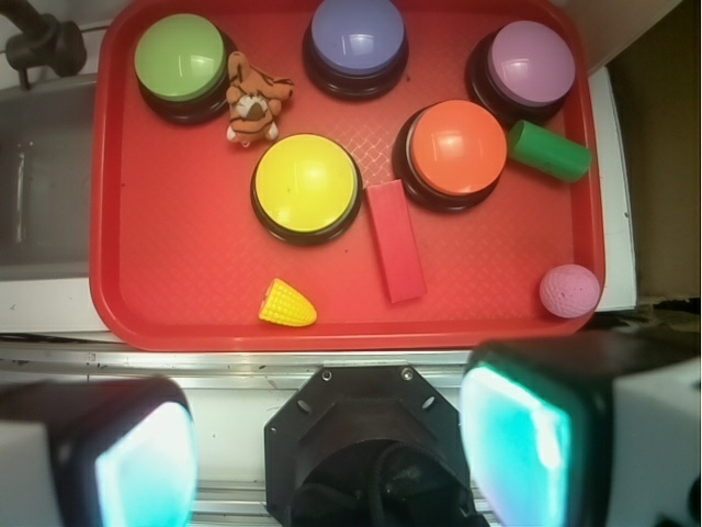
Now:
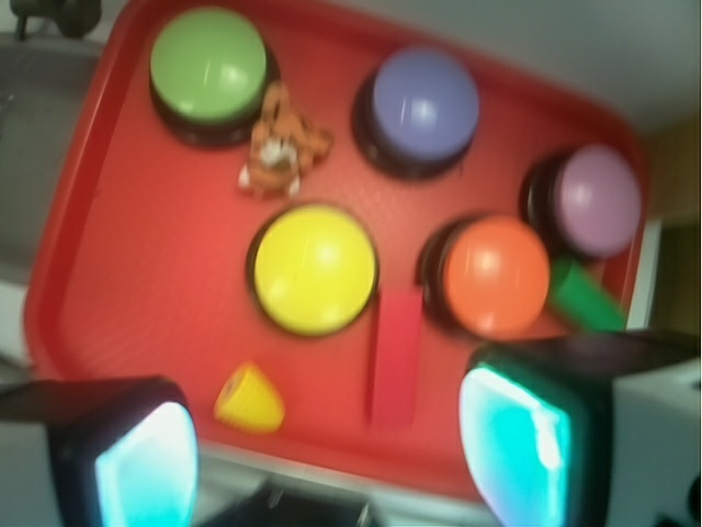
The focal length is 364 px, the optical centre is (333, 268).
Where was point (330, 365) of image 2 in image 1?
[344, 266]
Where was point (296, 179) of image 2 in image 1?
[273, 124]
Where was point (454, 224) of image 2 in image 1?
[411, 119]
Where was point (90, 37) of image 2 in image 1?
[83, 72]
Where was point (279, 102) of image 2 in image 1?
[239, 65]
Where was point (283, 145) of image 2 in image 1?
[253, 98]
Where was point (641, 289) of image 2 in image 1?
[605, 134]
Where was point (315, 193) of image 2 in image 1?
[291, 131]
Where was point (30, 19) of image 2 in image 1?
[29, 70]
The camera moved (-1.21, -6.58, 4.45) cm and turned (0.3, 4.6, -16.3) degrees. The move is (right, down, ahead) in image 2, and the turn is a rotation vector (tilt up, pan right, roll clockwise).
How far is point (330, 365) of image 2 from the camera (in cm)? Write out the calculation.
Same point in image 1: (344, 266)
Lens distortion: small
Without the rotation = (344, 266) rotated by (-0.3, -4.6, 16.3) degrees = (315, 267)
Parallax in y = 267 − 365 = -98 px
Pixels from centre = 267 − 268 = -1 px
Depth = (focal length × move down − pixels from centre × move ahead) ÷ parallax = (364 × (-6.58) − (-1) × 4.45) ÷ (-98) = (-2395.12 − (-4.45)) ÷ (-98) = -2390.67 ÷ (-98) = 24.4 cm
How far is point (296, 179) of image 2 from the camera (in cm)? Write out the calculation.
Same point in image 1: (273, 124)
Lens distortion: small
Without the rotation = (273, 124) rotated by (-0.3, -4.6, 16.3) degrees = (286, 109)
Parallax in y = 109 − 179 = -70 px
Pixels from centre = 109 − 268 = -159 px
Depth = (focal length × move down − pixels from centre × move ahead) ÷ parallax = (364 × (-6.58) − (-159) × 4.45) ÷ (-70) = (-2395.12 − (-707.55)) ÷ (-70) = -1687.57 ÷ (-70) = 24.1 cm
